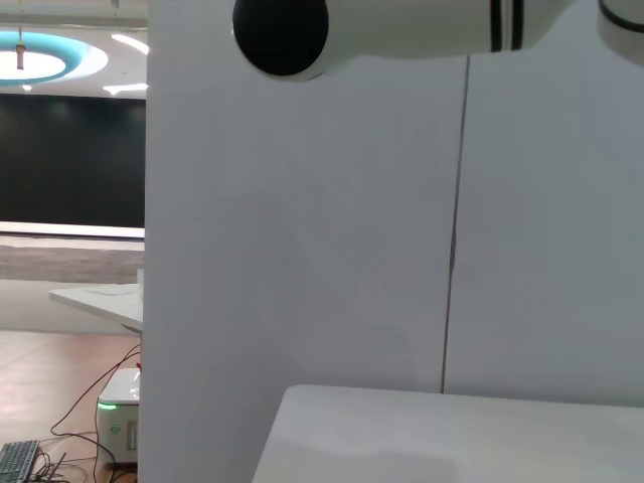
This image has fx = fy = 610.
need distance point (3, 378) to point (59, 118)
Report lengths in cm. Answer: 229.6 centimetres
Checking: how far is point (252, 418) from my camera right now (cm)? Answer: 74.1 centimetres
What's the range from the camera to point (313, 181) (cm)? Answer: 71.2 centimetres
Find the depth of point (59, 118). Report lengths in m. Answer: 3.968 metres
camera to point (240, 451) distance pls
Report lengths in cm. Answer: 74.4 centimetres
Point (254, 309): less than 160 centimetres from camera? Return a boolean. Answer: True
